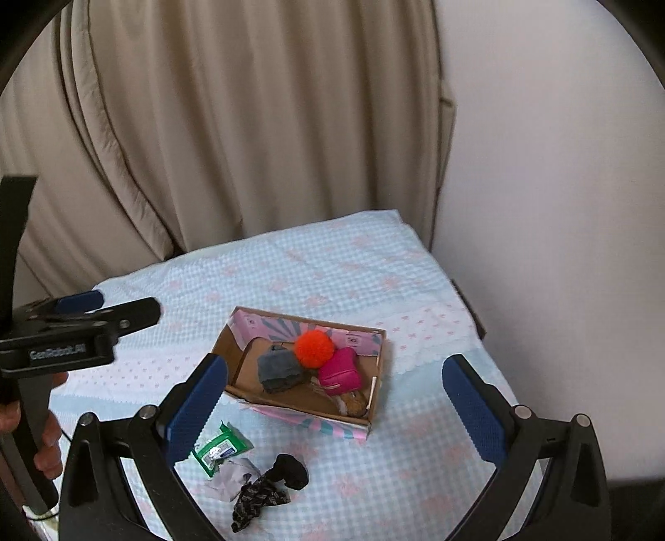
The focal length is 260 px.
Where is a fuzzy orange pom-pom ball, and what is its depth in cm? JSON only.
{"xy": [315, 348], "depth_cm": 44.8}
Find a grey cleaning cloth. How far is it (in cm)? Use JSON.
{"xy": [280, 371], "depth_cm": 43.9}
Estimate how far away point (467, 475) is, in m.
0.299
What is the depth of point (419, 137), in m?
0.721
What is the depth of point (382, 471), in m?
0.339
